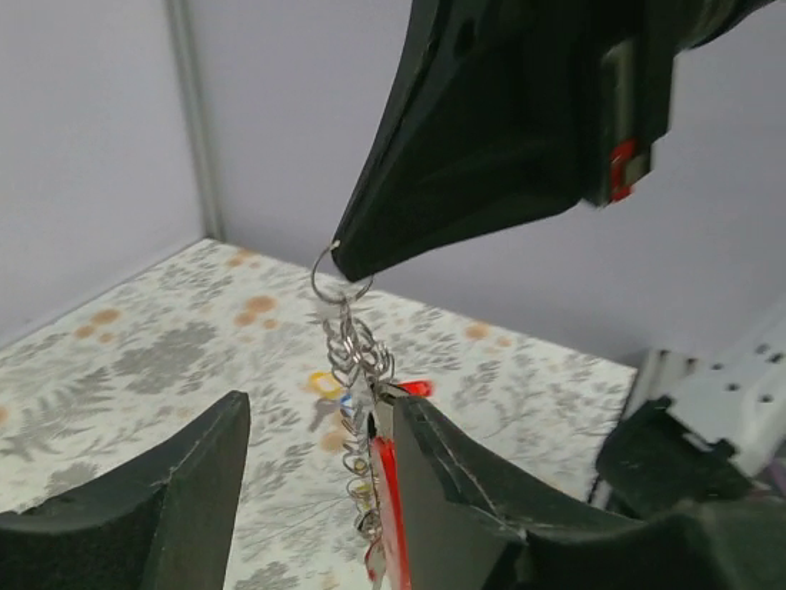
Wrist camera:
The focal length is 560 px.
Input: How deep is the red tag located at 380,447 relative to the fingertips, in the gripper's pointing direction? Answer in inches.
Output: approx. 0.3 in
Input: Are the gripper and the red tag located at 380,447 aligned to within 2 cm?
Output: no
